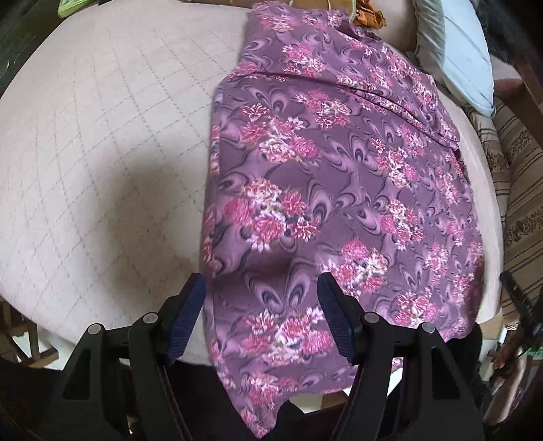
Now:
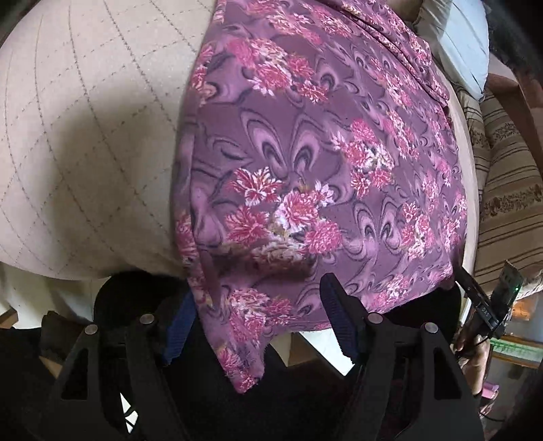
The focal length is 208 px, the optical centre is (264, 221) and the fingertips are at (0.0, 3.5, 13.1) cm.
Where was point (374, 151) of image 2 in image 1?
[365, 265]
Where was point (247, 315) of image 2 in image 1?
[263, 387]
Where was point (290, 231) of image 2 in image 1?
[288, 344]
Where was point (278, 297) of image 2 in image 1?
[284, 378]
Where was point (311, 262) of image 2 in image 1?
[306, 358]
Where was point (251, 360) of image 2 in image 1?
[265, 418]
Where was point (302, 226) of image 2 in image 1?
[297, 339]
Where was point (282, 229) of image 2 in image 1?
[281, 343]
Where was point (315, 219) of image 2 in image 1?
[307, 333]
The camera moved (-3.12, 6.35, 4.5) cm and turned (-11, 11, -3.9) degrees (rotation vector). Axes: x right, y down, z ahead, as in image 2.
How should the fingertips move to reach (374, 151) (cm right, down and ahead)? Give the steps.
In image 1: (365, 265)
Lens distortion: too large to triangulate
Depth: about 14.3 cm
Right of the camera: about 8.8 cm
Down from the camera: about -5.6 cm
From the fingertips = (right, down, depth) - fingertips = (8.8, -5.6, 14.3) - (0.0, 3.5, 13.1) = (8.8, -9.1, 1.2) cm
Between the fingers? no
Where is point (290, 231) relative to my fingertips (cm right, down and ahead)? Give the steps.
In image 1: (288, 344)
Lens distortion: too large to triangulate
Depth: about 12.0 cm
Right of the camera = (x - centre x) * depth / focal length = (290 - 264) * 12.0 / 208 = 1.5 cm
Down from the camera = (y - centre y) * depth / focal length = (231 - 221) * 12.0 / 208 = 0.6 cm
From the fingertips = (right, down, depth) - fingertips = (1.5, 0.6, 12.0) - (0.0, 3.5, 13.1) = (1.5, -2.9, -1.1) cm
Between the fingers? no
